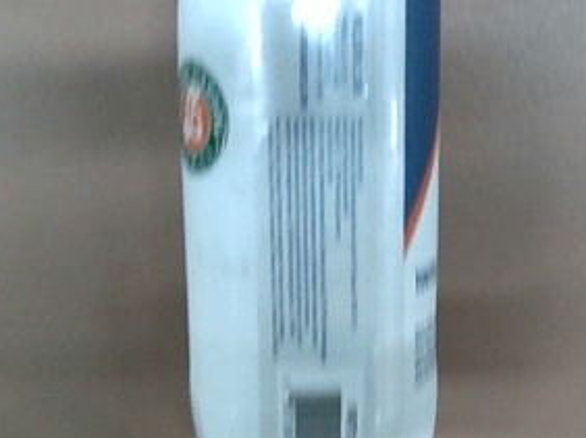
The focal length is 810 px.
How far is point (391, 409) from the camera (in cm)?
21.5
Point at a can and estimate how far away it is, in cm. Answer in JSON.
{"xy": [310, 131], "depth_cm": 19.4}
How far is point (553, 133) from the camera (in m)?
0.270
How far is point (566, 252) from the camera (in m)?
0.277
